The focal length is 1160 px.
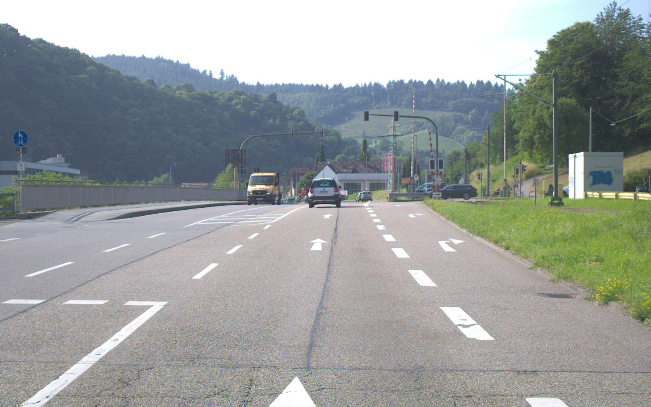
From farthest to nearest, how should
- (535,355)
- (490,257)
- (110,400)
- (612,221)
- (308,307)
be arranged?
(612,221)
(490,257)
(308,307)
(535,355)
(110,400)

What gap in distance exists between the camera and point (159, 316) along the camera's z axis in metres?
12.0

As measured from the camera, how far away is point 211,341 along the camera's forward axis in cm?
1040

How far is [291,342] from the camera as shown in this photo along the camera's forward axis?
412 inches

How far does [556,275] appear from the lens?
60.7ft

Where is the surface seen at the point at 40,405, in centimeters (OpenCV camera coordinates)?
(-180, 130, 739)

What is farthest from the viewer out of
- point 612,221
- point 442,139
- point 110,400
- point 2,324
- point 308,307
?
point 442,139

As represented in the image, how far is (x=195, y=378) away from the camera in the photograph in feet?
28.0

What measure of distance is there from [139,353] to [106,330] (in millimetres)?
1474

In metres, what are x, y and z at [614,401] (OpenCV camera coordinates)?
(2.00, 1.38, 7.98)

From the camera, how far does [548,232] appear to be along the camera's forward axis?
23.5 meters

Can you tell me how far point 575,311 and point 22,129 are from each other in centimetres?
3212

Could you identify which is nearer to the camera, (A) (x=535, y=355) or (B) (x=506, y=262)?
(A) (x=535, y=355)

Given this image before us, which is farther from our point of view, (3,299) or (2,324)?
(3,299)

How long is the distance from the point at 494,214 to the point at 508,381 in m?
23.6

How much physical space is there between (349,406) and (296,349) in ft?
7.98

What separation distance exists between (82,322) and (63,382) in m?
3.31

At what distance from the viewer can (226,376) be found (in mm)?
8576

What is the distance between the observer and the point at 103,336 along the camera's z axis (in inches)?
412

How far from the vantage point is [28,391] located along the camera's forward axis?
305 inches

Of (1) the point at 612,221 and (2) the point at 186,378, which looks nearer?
(2) the point at 186,378

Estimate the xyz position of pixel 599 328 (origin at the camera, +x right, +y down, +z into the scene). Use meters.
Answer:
(2.83, 1.31, 11.87)

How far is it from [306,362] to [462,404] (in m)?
1.81
